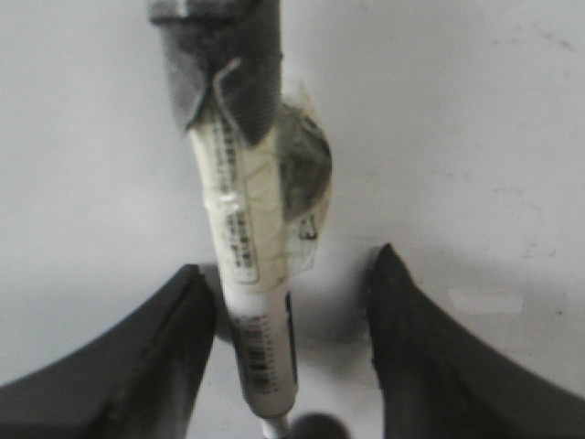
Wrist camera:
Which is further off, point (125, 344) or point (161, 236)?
Point (161, 236), by depth.
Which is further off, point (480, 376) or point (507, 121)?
Point (507, 121), by depth.
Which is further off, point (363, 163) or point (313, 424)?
Point (313, 424), by depth.
